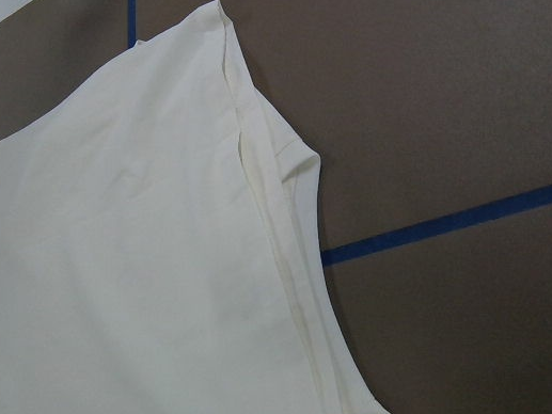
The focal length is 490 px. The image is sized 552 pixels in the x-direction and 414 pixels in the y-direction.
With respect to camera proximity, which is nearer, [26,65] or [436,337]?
[436,337]

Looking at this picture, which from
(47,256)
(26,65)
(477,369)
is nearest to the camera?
(477,369)

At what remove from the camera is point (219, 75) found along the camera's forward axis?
0.40 m

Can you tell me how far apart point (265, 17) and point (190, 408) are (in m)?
0.29

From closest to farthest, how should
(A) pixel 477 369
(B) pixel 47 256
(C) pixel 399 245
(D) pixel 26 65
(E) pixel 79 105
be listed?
1. (A) pixel 477 369
2. (C) pixel 399 245
3. (B) pixel 47 256
4. (E) pixel 79 105
5. (D) pixel 26 65

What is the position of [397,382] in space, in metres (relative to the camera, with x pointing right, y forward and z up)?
(0.066, 0.266, -0.095)

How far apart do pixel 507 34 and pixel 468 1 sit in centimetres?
3.8

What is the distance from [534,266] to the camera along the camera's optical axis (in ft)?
0.82

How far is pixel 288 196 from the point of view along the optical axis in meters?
0.33

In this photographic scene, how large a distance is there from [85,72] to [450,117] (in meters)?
0.36

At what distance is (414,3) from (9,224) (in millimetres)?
405

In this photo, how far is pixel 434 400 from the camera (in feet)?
0.83

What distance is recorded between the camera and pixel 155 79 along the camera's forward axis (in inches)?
17.20

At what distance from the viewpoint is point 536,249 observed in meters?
0.25

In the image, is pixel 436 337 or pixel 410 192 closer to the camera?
pixel 436 337

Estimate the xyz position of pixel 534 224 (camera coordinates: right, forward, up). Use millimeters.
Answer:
(136, 256, -9)

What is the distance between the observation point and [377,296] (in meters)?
0.28

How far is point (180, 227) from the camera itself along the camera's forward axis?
37.0 centimetres

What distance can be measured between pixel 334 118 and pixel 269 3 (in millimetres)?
130

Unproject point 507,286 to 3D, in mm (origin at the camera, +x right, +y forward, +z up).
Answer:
(120, 253, -41)

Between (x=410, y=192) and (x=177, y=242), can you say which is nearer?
(x=410, y=192)

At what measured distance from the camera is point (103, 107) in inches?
18.13

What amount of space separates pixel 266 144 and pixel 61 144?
0.755ft
